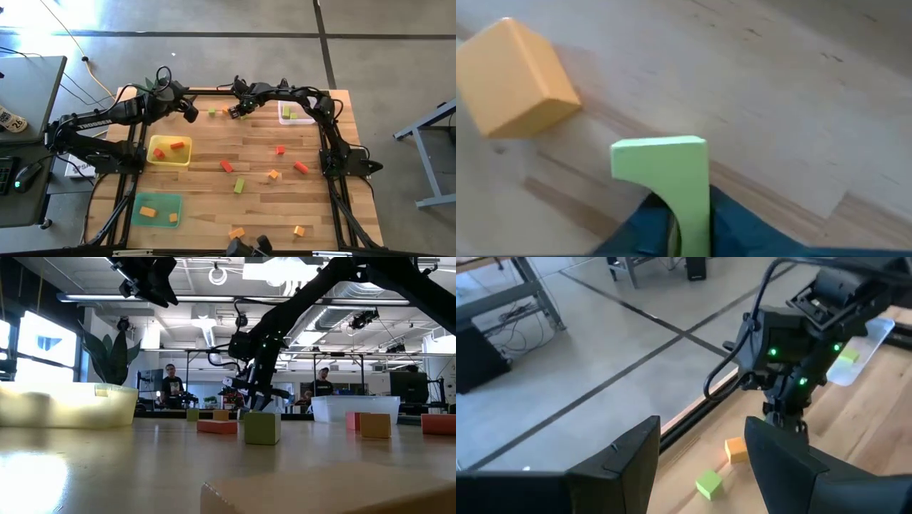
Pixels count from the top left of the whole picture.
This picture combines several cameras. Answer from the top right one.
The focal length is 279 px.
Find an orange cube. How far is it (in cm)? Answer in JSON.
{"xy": [510, 76], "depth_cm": 9.0}
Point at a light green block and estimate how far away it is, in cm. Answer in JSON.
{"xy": [669, 178], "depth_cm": 8.4}
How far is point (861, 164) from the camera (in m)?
0.11
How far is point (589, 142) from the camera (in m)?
0.12
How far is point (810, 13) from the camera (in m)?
0.10
